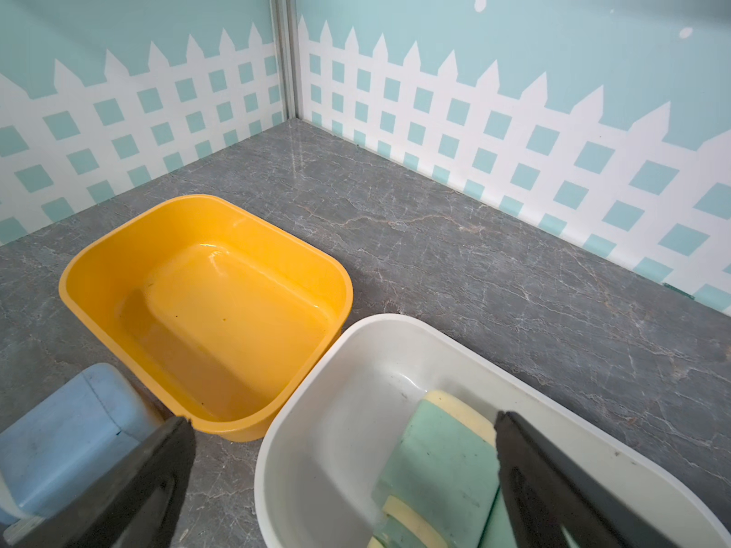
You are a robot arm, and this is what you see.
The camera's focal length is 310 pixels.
> Give me the depth of pixel (285,207). (Unit: cm)
I'd say 42.9cm.
> How far is pixel (142,163) located from pixel (269,60)? (Unit: cm)
~29.6cm
> Report the depth value at pixel (291,281). (Unit: cm)
Around 32.9cm.
> How far is pixel (301,63) away from pixel (229,377)? (Unit: cm)
My estimate is 56.9cm.
